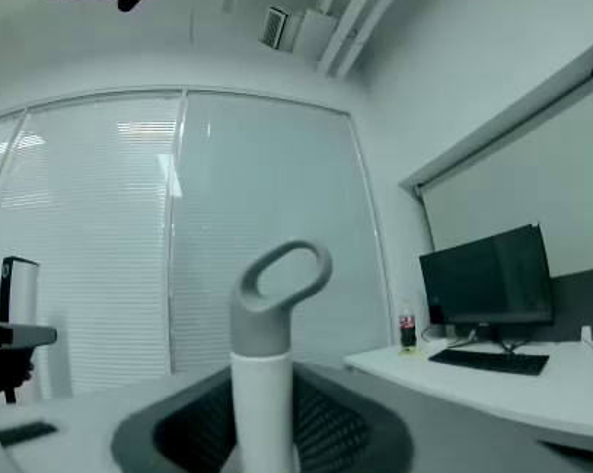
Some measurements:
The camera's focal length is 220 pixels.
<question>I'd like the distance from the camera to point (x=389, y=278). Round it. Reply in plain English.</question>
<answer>Close to 1.2 m.</answer>
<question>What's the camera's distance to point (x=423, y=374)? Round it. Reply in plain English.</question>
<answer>It's about 0.6 m away.</answer>
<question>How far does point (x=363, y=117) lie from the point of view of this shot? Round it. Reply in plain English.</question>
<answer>The camera is 1.6 m from point (x=363, y=117).</answer>
